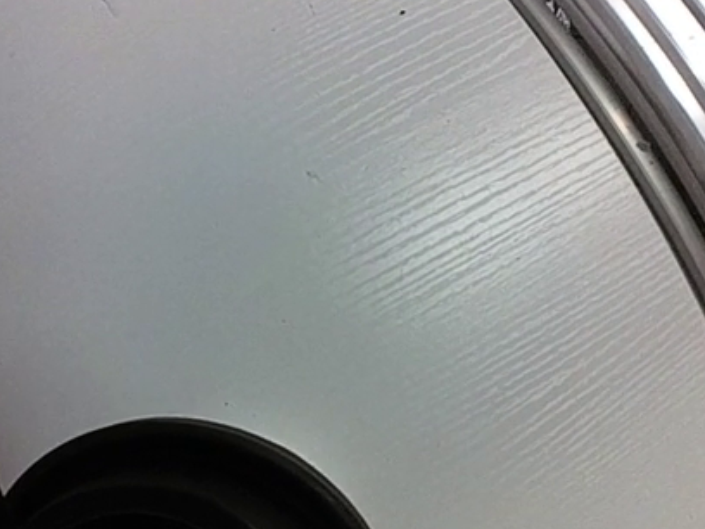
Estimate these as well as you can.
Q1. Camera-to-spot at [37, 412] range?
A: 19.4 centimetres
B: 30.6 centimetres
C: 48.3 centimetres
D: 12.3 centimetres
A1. A

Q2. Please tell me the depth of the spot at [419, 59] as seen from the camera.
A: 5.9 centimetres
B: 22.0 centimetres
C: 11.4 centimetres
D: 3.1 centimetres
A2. B

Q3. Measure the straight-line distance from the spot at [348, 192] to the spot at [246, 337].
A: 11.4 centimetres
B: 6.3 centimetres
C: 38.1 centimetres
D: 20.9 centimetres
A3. B

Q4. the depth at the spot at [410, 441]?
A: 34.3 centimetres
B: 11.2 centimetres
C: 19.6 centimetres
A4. C

